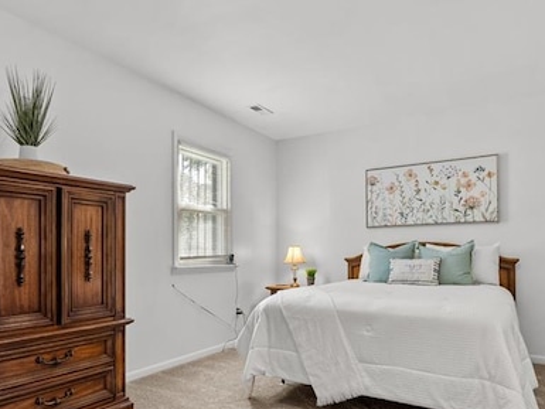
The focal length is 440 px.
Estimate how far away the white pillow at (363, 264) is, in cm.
456.1
